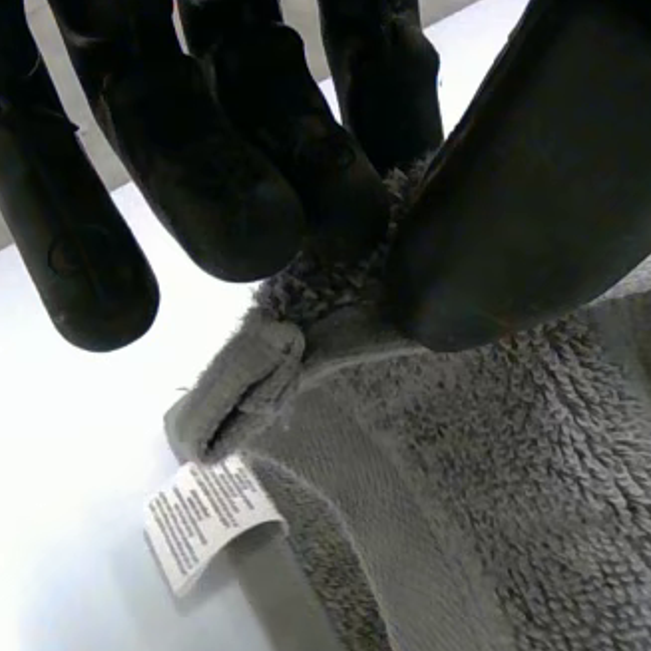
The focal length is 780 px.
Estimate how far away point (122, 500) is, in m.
0.29
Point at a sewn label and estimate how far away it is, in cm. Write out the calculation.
Position in the image: (206, 522)
Edges: (152, 555), (255, 476)
Size in the image = √((255 − 152)² + (555 − 476)²) = 130 px
True size ≈ 4.3 cm
Distance from the camera = focal length × true size / size in the image = 780 × 4.3 / 130 = 25.8 cm
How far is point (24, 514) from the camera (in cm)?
30.9
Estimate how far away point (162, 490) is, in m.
0.29
